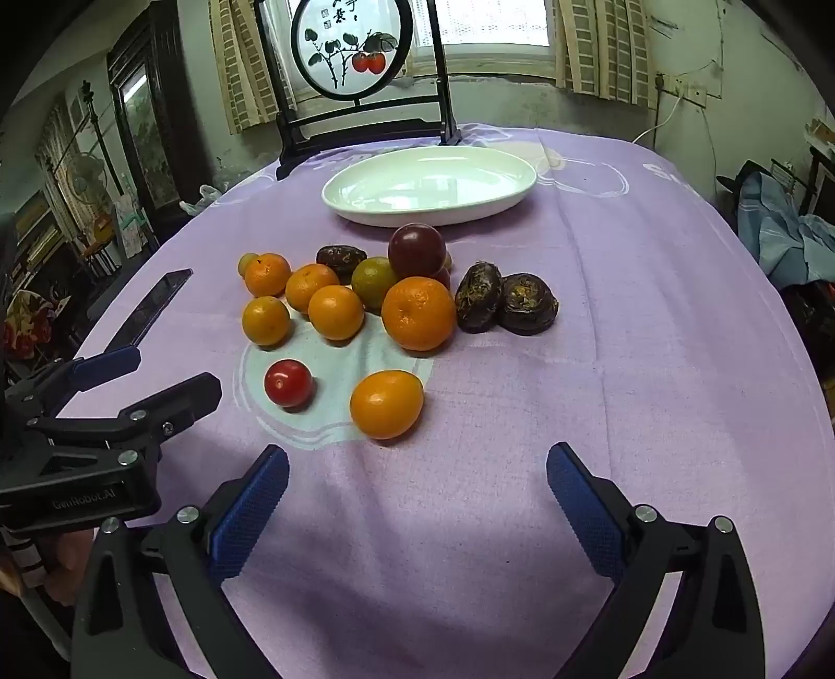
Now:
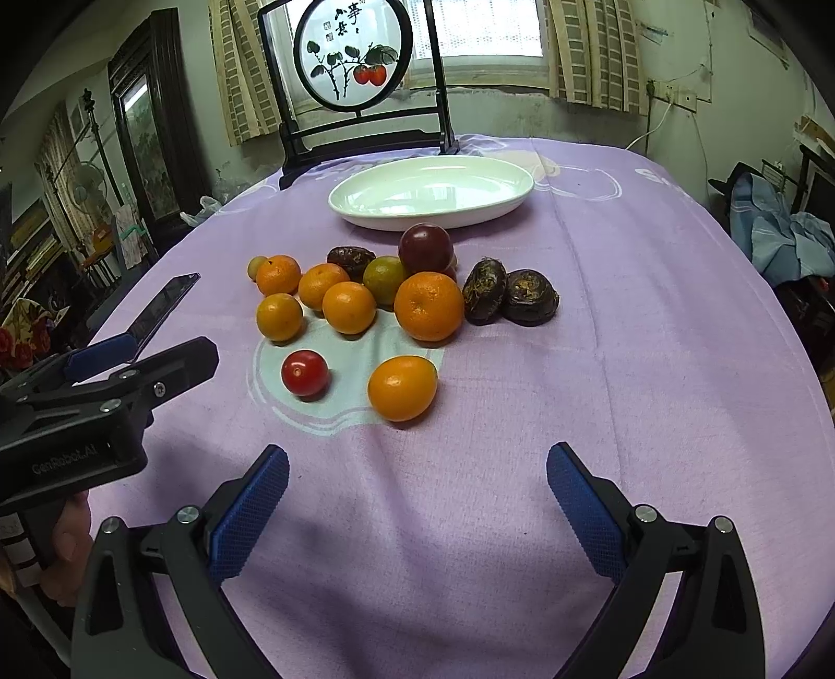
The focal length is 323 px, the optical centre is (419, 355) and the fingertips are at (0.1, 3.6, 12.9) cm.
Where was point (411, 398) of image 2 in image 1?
[395, 416]
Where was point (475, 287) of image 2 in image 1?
[467, 294]
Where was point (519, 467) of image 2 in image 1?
[505, 491]
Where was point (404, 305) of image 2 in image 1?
[392, 313]
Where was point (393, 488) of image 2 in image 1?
[373, 508]
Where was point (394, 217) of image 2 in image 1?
[389, 212]
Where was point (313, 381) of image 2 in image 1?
[296, 392]
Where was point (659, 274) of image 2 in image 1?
[668, 282]
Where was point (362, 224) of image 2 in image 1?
[356, 219]
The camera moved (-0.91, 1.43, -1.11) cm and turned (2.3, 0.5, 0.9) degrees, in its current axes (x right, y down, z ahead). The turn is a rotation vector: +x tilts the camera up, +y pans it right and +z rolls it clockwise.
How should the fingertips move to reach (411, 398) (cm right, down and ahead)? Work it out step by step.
In image 1: (395, 416)
Lens distortion: small
Corrected for the turn = (395, 416) rotated by (-2.3, -0.5, -0.9) degrees = (393, 430)
Disparity in y = 430 - 398 = 32 px
Pixels from centre = 430 - 355 = 75 px
Depth = (focal length * move down - pixels from centre * move ahead) / disparity = (323 * 1.43 - 75 * (-1.11)) / 32 = (461.89 - (-83.25)) / 32 = 545.14 / 32 = 17.0 cm
Right of the camera = (x - centre x) * depth / focal length = (411 - 419) * 17.0 / 323 = -0.4 cm
Down from the camera = (y - centre y) * depth / focal length = (398 - 355) * 17.0 / 323 = 2.3 cm
From the fingertips = (right, down, depth) - fingertips = (-0.4, 2.3, 17.0) - (0.1, 3.6, 12.9) = (-0.5, -1.3, 4.1) cm
Is that point where the fingertips would close? no
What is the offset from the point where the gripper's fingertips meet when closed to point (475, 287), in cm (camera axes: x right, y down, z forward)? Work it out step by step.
In image 1: (467, 294)
Lens distortion: small
Corrected for the turn = (467, 294) rotated by (-2.3, -0.5, -0.9) degrees = (463, 307)
Disparity in y = 307 - 287 = 20 px
Pixels from centre = 307 - 355 = -48 px
Depth = (focal length * move down - pixels from centre * move ahead) / disparity = (323 * 1.43 - (-48) * (-1.11)) / 20 = (461.89 - 53.28) / 20 = 408.61 / 20 = 20.4 cm
Right of the camera = (x - centre x) * depth / focal length = (475 - 419) * 20.4 / 323 = 3.5 cm
Down from the camera = (y - centre y) * depth / focal length = (287 - 355) * 20.4 / 323 = -4.3 cm
From the fingertips = (right, down, depth) - fingertips = (3.5, -4.3, 20.4) - (0.1, 3.6, 12.9) = (3.4, -7.9, 7.5) cm
Is that point where the fingertips would close? no
